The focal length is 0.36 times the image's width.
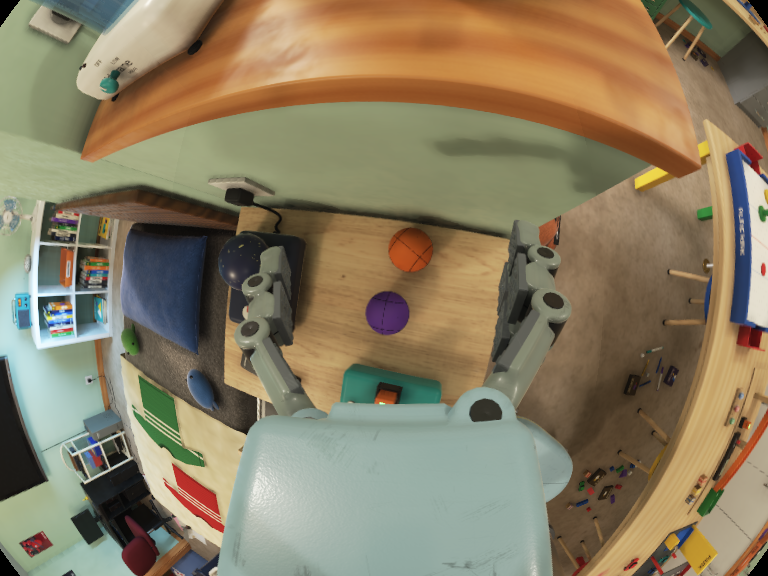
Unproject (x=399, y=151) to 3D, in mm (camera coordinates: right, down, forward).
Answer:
(13, -115, 216)

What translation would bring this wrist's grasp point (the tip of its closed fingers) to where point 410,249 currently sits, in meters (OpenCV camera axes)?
(0.033, -0.040, 0.266)

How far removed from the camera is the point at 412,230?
0.422m

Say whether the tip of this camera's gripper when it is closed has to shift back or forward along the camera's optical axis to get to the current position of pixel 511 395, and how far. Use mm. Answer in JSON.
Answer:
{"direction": "back", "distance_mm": 81}

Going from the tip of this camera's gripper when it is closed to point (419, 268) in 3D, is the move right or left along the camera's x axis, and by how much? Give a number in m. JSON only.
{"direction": "right", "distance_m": 0.049}

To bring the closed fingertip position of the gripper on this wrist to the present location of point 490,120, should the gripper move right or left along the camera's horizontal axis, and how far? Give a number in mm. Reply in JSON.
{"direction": "right", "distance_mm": 58}

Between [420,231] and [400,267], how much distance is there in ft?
0.212

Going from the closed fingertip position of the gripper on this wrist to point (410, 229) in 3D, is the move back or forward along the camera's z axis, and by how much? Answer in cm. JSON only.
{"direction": "forward", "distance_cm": 28.1}

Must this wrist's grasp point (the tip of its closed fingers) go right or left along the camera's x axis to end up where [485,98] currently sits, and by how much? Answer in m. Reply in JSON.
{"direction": "right", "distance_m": 0.044}

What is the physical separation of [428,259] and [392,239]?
6.4 cm

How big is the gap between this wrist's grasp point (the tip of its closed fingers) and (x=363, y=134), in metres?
0.115

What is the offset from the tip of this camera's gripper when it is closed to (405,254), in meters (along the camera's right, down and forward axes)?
(0.026, -0.033, 0.270)

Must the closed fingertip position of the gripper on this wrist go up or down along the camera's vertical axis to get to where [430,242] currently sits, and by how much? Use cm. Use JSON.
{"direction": "up", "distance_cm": 5.4}

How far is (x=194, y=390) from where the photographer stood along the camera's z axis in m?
0.828

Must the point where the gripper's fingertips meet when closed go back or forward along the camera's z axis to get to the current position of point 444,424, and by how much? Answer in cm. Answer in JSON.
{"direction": "back", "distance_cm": 9.0}

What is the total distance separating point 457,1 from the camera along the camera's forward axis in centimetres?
9.8

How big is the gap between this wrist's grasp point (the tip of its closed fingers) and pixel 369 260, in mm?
355

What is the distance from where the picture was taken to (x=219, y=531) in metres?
0.968

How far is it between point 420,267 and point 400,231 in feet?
0.211

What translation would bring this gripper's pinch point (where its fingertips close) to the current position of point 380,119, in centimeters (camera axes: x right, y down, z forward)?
(-0.9, -9.8, 2.2)
